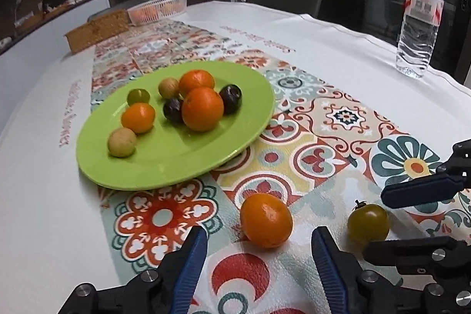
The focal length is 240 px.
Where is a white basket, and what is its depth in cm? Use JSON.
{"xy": [157, 9], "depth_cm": 65.8}
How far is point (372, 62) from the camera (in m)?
0.35
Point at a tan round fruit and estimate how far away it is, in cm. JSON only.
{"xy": [121, 141], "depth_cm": 18.4}
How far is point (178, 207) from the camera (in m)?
0.17
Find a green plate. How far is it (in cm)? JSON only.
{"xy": [170, 154], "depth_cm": 19.5}
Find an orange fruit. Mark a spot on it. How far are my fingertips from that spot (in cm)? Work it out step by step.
Where the fingertips would meet: at (258, 232), depth ≈ 13.1 cm
Orange fruit: at (266, 222), depth ≈ 13.0 cm
Forward = object depth − fingertip depth = 13.0 − 13.1 = -0.1 cm
Right of the fingertips ≈ 0.5 cm
Down from the fingertips ≈ -0.6 cm
Straight-line distance = √(forward² + right² + down²) = √((-0.1)² + 0.5² + (-0.6)²) = 0.8 cm
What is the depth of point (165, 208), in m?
0.17
